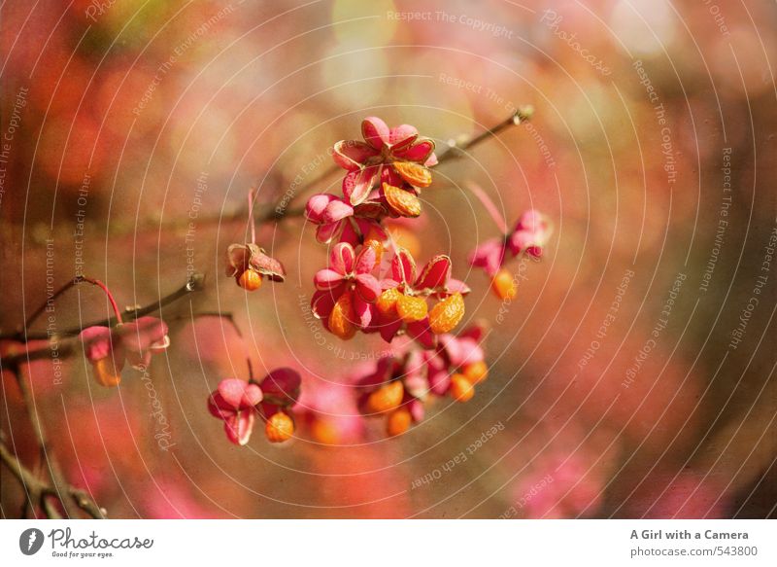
**Question:** Can you tell whether the pink blossom at (x=380, y=157) is broader than 3.5 cm?
**Answer:** no

**Question:** Could you tell me how far apart the pink blossom at (x=380, y=157) and the dried capsule husk at (x=253, y=262) really are (cm)? Just the number.
**Answer:** 2.7

**Question:** From this vantage point, how far off is the dried capsule husk at (x=253, y=262) (cm)? Just the number.
**Answer:** 17.3

